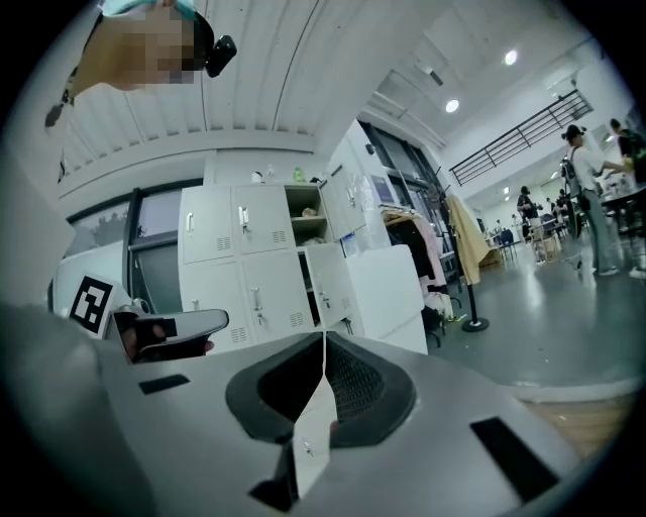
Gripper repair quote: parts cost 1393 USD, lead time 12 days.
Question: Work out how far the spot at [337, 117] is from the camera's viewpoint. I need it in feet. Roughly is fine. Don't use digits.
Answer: Four feet

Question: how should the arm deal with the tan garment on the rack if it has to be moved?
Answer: Grip the fabric gently near the top and lift it clear of the rack so it doesn't snag.

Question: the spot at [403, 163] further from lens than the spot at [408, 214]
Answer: Yes

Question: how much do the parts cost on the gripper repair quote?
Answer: The parts cost 1393 USD.

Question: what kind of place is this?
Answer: It's a large indoor workspace with white walls, a shiny grey floor and people standing in the background.

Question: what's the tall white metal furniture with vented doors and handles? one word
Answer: Lockers

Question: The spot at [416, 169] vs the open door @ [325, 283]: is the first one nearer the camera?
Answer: No

